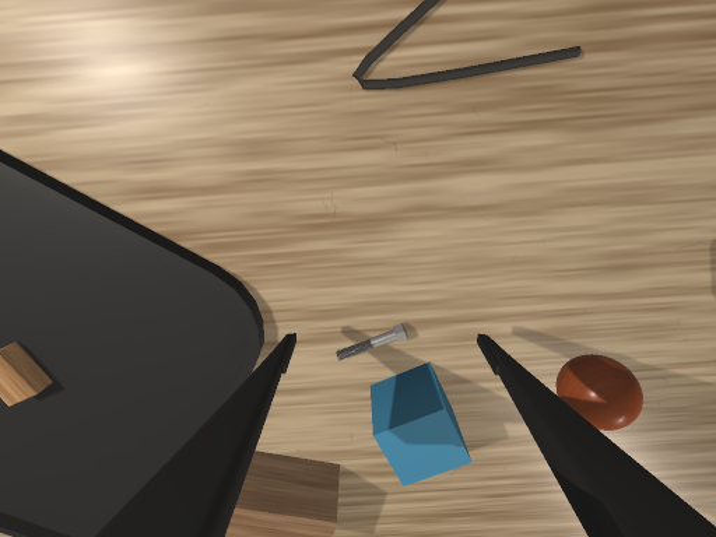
Is the gripper to the left of the block at pixel (287, 498) in the image? True or false?
false
side-to-side offset of the tray at pixel (105, 353) from fingertips
Roughly is fine. Answer in a sentence.
Lining my fingers up with the tray at pixel (105, 353) takes a sideways move of 161 millimetres left.
How far should the hand move laterally to line up with the block at pixel (20, 375)? Roughly is fine. Answer in a sentence.
Taken left-right from the claw, the block at pixel (20, 375) is located 202 millimetres left.
Please estimate how far the bolt at pixel (374, 341) lies ahead of the gripper tips along its pointing axis. Roughly is fine. Answer in a sentence.
The fingertips would come level with the bolt at pixel (374, 341) after a forward move of 25 millimetres.
